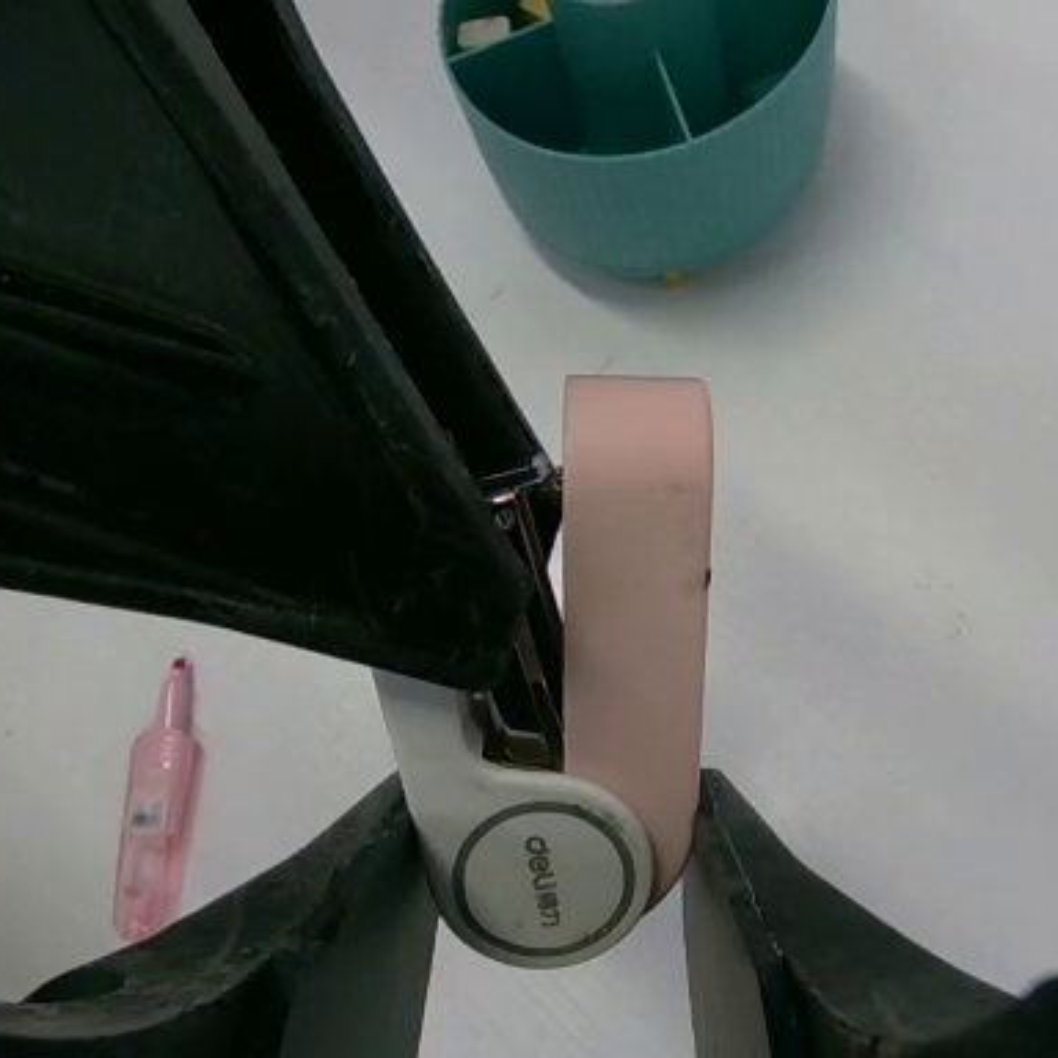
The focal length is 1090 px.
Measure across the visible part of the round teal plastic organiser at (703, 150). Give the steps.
True size ≈ 13.3 cm
Edges: (478, 139), (822, 139)
Size in pixels = 822 - 478 = 344 px
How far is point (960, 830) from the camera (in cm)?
39.1
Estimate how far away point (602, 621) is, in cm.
11.5
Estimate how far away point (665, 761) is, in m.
0.121
